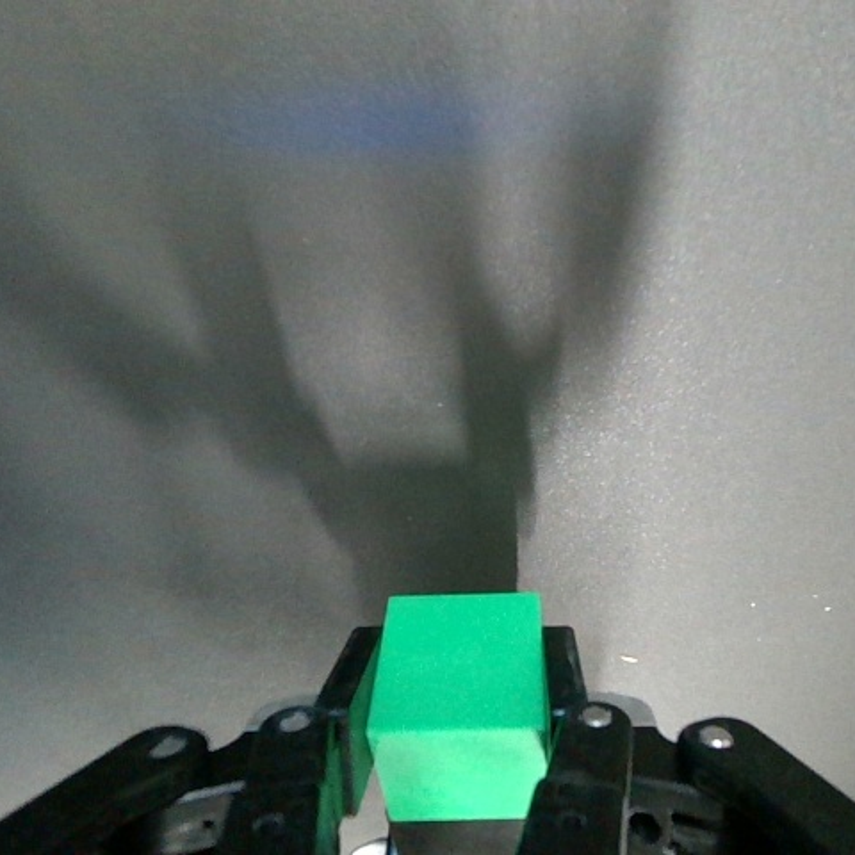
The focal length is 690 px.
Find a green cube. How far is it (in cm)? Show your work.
Position in the image: (460, 708)
Endpoints: (454, 595), (460, 819)
Apparent span = √((460 − 454)² + (819 − 595)²) = 224 px
Physical span ≈ 4.6 cm
Distance from the camera = focal length × physical span ÷ apparent span = 690 × 4.6 ÷ 224 = 14.2 cm
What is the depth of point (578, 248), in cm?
13.1
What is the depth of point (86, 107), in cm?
11.4
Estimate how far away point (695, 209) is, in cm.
12.8
